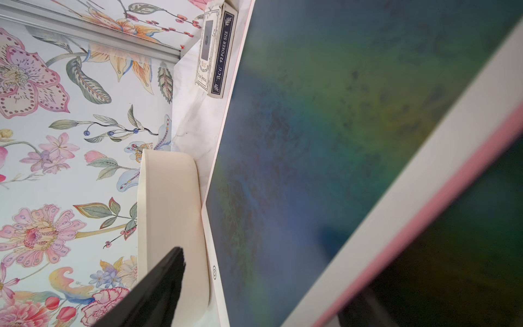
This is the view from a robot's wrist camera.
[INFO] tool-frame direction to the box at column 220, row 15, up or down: Up.
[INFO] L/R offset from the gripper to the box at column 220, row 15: Left: 4 cm.
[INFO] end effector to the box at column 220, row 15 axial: 17 cm.
